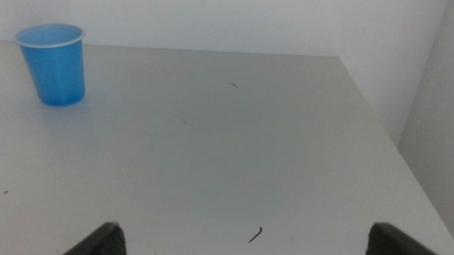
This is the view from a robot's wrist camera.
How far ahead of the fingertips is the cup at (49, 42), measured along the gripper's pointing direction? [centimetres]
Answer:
36.4 centimetres
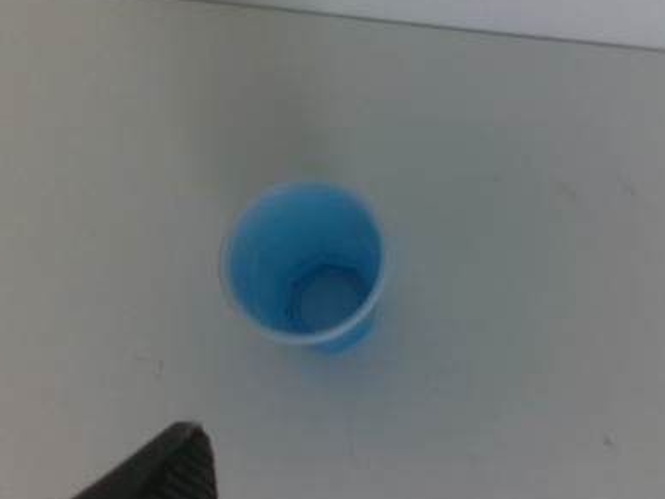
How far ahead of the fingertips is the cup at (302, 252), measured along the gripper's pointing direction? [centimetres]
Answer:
26.9 centimetres
